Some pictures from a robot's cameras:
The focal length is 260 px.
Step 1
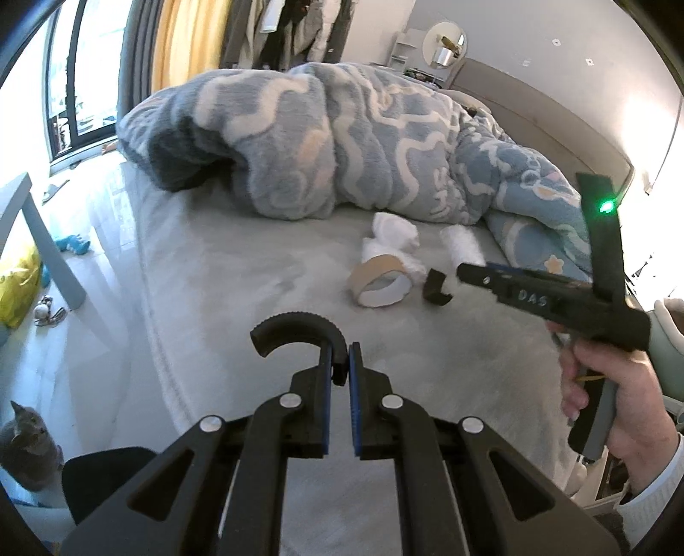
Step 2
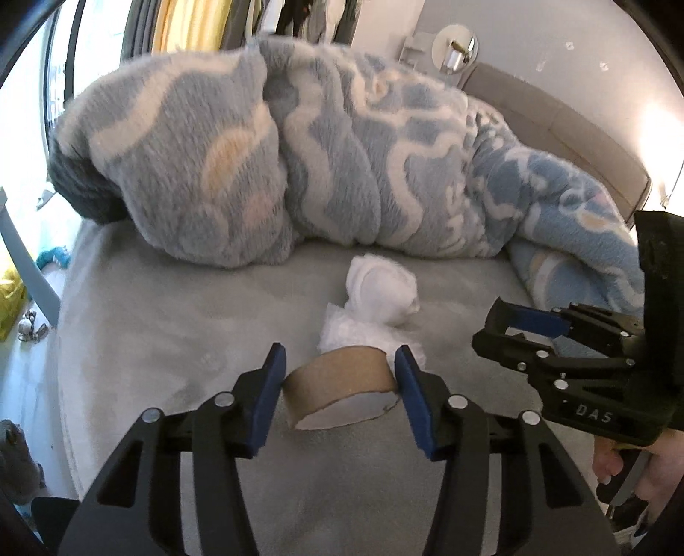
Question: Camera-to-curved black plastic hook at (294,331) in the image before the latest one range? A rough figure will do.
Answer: 13 centimetres

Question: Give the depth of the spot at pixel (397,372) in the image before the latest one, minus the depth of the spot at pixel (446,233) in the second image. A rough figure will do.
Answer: -6 centimetres

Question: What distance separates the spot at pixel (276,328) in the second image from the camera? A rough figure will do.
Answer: 17 centimetres

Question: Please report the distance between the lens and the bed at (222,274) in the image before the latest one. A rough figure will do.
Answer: 20 centimetres

